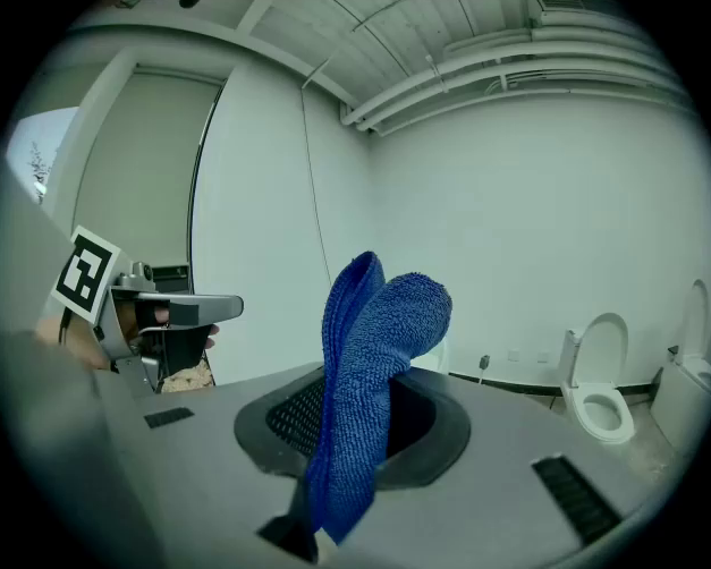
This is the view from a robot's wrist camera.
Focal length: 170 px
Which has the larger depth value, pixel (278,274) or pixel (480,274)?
My answer is pixel (480,274).

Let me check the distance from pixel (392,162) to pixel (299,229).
Best guess: 4.4ft.

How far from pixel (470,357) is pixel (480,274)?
It comes to 2.5ft.

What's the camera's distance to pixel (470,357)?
That's 4.4ft.

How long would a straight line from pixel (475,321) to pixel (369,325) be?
About 5.3ft.

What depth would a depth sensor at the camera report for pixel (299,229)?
It's about 3.7ft away.

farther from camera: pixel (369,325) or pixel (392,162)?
Looks like pixel (392,162).

